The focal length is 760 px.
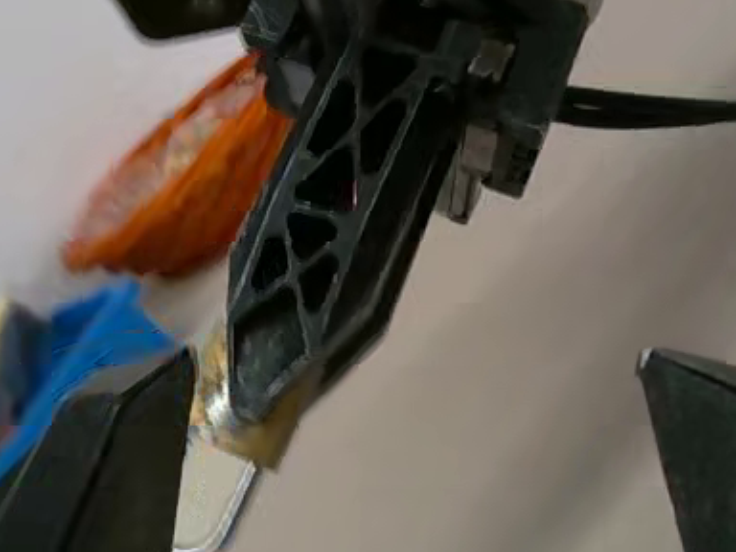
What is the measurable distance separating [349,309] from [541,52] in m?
0.061

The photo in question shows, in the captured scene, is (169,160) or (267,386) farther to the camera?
(169,160)

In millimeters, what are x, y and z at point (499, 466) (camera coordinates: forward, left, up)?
(235, -42, -60)

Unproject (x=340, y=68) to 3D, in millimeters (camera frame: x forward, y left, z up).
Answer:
(141, 5, 38)

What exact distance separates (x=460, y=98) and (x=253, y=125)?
1.346 feet

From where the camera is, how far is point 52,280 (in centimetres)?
64.8

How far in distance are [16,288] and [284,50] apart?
21.71 inches

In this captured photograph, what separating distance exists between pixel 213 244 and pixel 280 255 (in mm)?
435

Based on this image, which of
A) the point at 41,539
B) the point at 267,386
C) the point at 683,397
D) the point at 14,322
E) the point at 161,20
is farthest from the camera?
the point at 14,322

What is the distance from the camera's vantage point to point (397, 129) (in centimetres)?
13.9

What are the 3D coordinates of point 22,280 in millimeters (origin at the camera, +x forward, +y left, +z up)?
(633, 291, -4)

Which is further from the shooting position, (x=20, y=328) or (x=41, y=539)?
(x=20, y=328)

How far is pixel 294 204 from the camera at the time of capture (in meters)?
0.135

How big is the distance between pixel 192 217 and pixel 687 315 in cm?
38.0

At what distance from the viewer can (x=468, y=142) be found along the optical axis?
157 mm

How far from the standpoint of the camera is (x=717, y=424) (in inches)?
3.29

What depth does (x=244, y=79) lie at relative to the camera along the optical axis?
0.694 m

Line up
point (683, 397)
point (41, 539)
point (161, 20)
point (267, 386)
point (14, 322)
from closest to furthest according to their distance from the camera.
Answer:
1. point (41, 539)
2. point (683, 397)
3. point (267, 386)
4. point (161, 20)
5. point (14, 322)

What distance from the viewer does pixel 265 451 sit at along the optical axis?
132 mm

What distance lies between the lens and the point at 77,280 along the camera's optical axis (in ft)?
2.084

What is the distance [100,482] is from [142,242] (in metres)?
0.493

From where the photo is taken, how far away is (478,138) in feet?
0.508
